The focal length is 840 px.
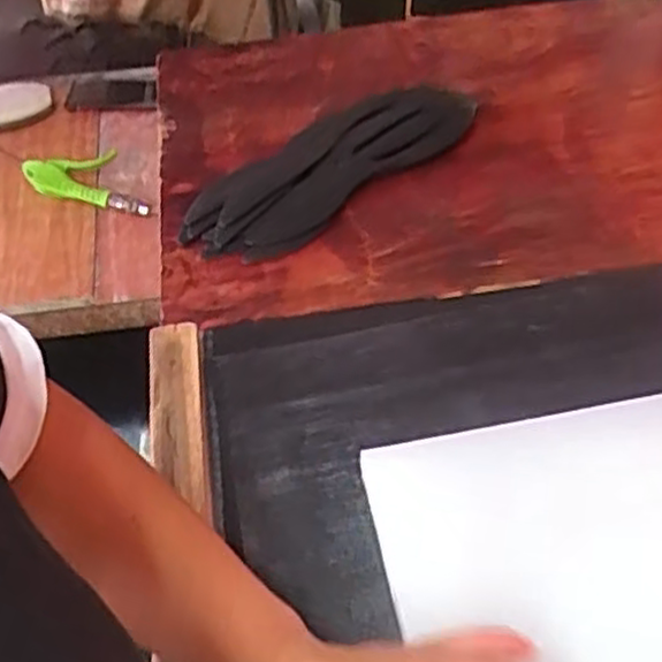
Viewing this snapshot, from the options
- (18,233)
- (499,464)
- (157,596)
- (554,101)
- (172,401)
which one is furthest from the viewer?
(18,233)

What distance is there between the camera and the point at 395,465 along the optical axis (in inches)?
19.88

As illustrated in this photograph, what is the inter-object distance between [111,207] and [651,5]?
662mm

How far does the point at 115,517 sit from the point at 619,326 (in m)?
0.354

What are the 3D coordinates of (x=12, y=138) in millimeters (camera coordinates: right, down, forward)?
(-431, -259, 1155)

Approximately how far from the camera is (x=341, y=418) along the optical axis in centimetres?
54.2

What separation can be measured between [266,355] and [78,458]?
22.1 centimetres

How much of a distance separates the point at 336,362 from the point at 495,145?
27.3 centimetres

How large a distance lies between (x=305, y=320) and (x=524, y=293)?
161 millimetres

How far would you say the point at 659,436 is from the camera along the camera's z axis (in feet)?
1.631

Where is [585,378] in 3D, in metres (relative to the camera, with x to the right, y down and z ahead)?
(0.161, 0.030, 0.531)

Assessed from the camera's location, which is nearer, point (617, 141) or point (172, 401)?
point (172, 401)

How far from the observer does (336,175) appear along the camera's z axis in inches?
27.53

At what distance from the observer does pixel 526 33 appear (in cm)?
85.6

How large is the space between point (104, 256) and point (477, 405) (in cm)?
64.0

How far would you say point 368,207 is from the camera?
0.674 meters

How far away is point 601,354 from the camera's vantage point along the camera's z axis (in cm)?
54.4

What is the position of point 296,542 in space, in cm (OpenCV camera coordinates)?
(-2.0, 12.5, 49.1)

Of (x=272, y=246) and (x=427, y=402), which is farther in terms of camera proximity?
(x=272, y=246)

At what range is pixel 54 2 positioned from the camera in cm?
244.0

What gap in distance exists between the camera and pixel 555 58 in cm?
84.6

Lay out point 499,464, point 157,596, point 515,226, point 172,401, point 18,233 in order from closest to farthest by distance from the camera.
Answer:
1. point 157,596
2. point 499,464
3. point 172,401
4. point 515,226
5. point 18,233

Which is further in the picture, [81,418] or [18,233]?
[18,233]
